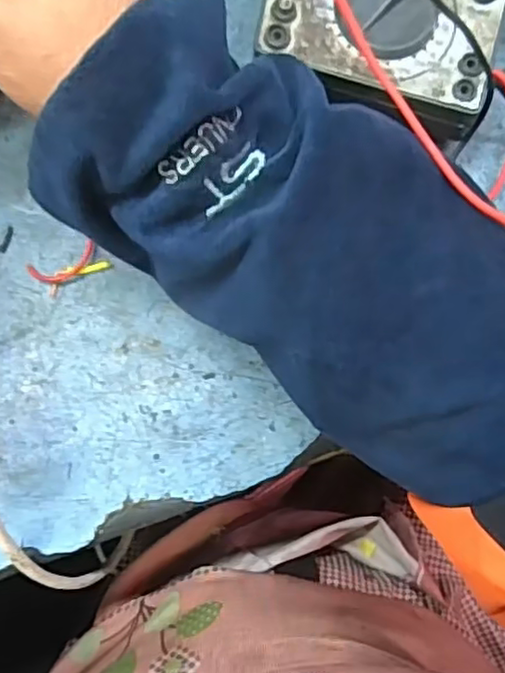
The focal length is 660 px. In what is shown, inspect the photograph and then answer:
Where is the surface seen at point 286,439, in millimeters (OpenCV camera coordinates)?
(18, 52, 325)

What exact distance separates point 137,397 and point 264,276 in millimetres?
122

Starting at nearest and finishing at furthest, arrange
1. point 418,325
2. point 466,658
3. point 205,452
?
point 418,325 → point 205,452 → point 466,658

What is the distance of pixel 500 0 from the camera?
317 millimetres

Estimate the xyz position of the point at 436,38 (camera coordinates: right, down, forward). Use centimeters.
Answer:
(8.6, -13.5, 31.4)

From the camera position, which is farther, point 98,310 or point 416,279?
point 98,310

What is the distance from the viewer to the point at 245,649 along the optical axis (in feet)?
1.117

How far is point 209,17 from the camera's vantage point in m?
0.247

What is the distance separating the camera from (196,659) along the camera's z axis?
0.339 metres

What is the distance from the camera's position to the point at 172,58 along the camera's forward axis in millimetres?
228

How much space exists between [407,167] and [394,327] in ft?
0.209

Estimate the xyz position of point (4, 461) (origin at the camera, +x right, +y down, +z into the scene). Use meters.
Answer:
(-0.116, 0.061, 0.328)

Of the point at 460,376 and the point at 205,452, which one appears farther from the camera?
the point at 205,452

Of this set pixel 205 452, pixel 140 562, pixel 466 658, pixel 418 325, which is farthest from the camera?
pixel 140 562

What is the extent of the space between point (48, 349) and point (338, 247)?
168 millimetres

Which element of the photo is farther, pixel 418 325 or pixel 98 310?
pixel 98 310

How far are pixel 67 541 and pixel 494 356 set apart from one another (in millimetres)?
215

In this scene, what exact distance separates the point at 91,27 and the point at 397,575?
424mm

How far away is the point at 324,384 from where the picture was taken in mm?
253

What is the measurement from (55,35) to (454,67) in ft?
0.582

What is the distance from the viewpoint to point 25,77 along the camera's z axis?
0.238 metres

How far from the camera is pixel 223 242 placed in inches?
9.57

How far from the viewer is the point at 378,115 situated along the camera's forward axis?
25.6 cm
